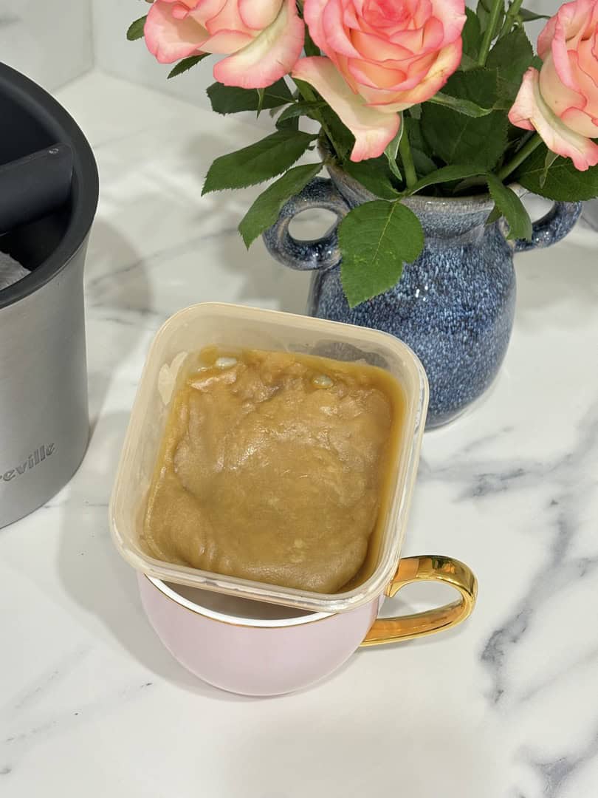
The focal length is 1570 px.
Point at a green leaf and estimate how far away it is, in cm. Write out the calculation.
Position in the image: (258, 161)
Edge pixels: (203, 185), (315, 135)
Apparent size = sqrt((315 - 203)**2 + (185 - 135)**2) = 123 px
Physical size ~ 5.1 cm
Depth = focal length * physical size / apparent size = 1570 * 5.1 / 123 = 65.1 cm
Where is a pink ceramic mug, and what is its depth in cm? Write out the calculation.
Position in the image: (289, 632)
Edge pixels: (165, 642), (472, 606)
Apparent size = sqrt((472 - 165)**2 + (642 - 606)**2) = 309 px
Physical size ~ 11.8 cm
Depth = focal length * physical size / apparent size = 1570 * 11.8 / 309 = 60.0 cm
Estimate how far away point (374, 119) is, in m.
0.55
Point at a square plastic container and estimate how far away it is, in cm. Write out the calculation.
Position in the image: (272, 339)
Edge pixels: (123, 445), (422, 430)
Apparent size = sqrt((422 - 123)**2 + (445 - 430)**2) = 299 px
Physical size ~ 11.7 cm
Depth = focal length * physical size / apparent size = 1570 * 11.7 / 299 = 61.4 cm
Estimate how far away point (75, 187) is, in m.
0.61
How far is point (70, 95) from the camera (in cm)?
89.2
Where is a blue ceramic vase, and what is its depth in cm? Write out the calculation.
Position in the image: (429, 286)
Edge pixels: (280, 216), (510, 321)
Apparent size = sqrt((510 - 280)**2 + (321 - 216)**2) = 253 px
Physical size ~ 11.1 cm
Depth = focal length * physical size / apparent size = 1570 * 11.1 / 253 = 68.9 cm
